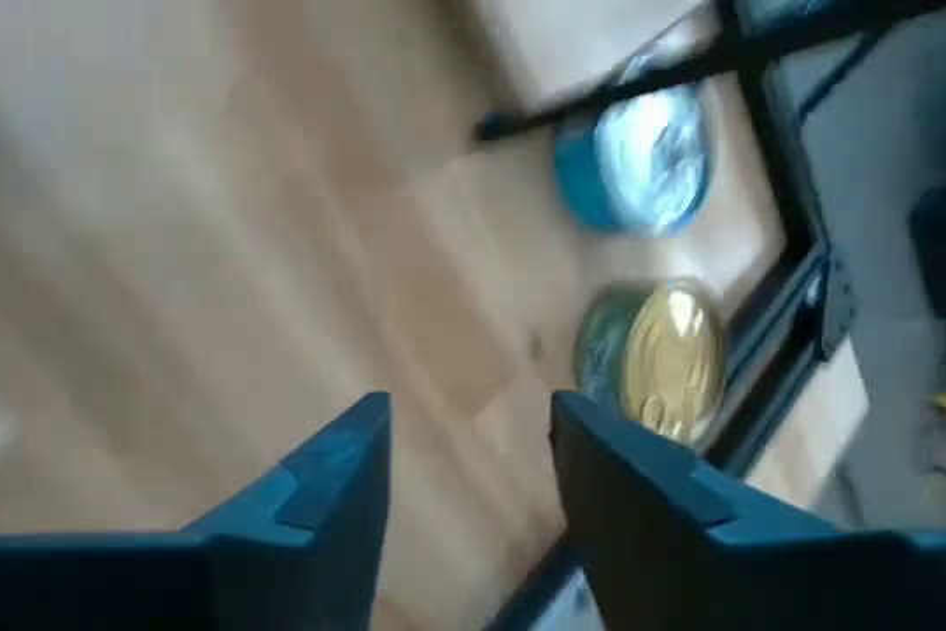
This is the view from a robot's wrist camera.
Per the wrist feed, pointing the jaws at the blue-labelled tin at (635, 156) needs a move up.
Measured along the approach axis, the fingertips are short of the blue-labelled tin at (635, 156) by nineteen centimetres.
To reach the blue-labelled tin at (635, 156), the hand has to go right.
